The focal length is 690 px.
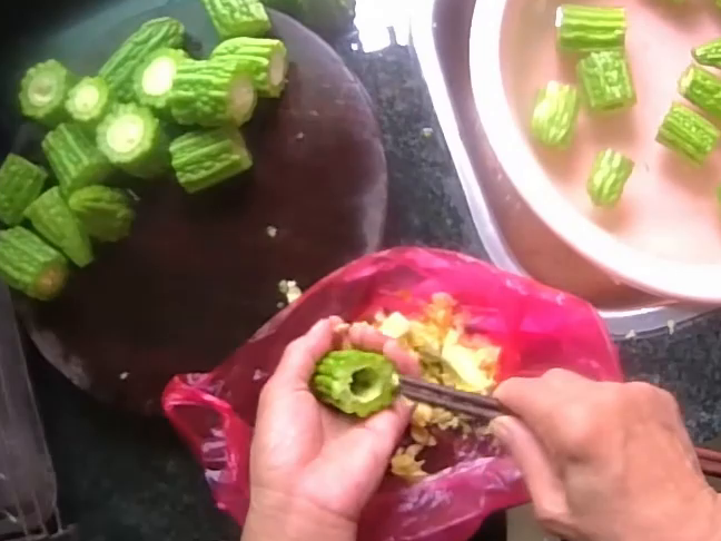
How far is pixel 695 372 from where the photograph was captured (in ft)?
1.495

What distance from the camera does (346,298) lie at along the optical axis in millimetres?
459

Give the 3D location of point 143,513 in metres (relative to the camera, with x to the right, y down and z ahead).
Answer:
(-0.177, 0.194, 0.509)

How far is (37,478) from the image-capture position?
486 millimetres

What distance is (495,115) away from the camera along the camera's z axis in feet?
1.613

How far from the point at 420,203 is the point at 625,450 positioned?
264 mm

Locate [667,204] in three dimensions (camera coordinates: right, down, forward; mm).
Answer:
(267, -59, 555)

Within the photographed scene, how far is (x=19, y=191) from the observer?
0.469 m

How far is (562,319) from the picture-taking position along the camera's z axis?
42.2cm

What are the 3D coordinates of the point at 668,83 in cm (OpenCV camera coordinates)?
(27.6, -17.2, 55.9)

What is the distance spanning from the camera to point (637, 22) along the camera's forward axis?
0.562 meters

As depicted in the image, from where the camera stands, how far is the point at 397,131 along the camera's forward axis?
1.637 feet

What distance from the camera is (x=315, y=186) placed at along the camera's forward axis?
18.54 inches
